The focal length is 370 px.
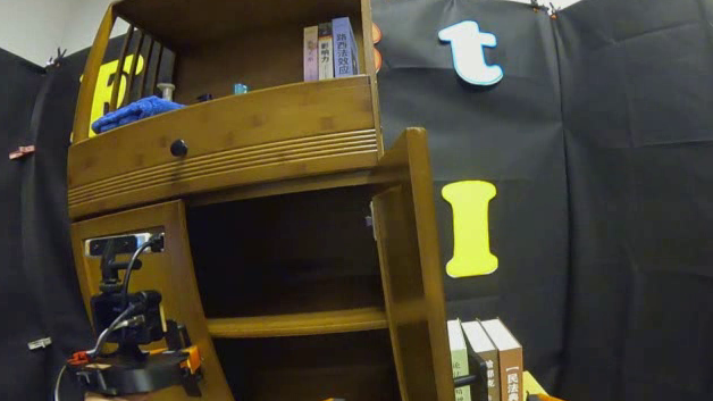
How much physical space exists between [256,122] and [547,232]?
97.6cm

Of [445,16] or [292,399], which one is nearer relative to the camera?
[292,399]

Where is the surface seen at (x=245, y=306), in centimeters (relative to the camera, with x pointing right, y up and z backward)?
(-22.9, -22.9, -67.6)

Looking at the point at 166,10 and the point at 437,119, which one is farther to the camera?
the point at 437,119

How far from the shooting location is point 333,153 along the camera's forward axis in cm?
49.1

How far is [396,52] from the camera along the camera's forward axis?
1069mm

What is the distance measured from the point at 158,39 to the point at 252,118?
2.119 feet

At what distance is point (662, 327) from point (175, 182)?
1193 millimetres

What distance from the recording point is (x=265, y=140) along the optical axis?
19.66 inches

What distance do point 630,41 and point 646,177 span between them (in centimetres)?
48.7

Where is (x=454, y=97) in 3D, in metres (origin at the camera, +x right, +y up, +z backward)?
(0.292, 0.372, -1.065)

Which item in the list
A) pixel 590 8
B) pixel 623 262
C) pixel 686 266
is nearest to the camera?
pixel 686 266

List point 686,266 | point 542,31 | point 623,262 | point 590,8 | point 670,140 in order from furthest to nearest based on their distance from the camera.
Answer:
point 542,31 → point 590,8 → point 623,262 → point 670,140 → point 686,266

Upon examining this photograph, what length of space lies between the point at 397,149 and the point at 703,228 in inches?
34.71

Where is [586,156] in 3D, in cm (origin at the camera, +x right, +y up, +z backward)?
(72.3, 18.2, -98.9)

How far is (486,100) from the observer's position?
1070 millimetres

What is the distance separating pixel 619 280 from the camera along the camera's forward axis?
0.850m

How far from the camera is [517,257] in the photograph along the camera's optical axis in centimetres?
105.2

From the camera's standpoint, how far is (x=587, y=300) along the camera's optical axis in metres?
0.964

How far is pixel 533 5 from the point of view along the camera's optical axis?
110.9cm

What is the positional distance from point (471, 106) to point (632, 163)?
0.532 m

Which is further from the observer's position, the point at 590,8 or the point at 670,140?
the point at 590,8

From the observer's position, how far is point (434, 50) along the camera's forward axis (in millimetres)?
1074
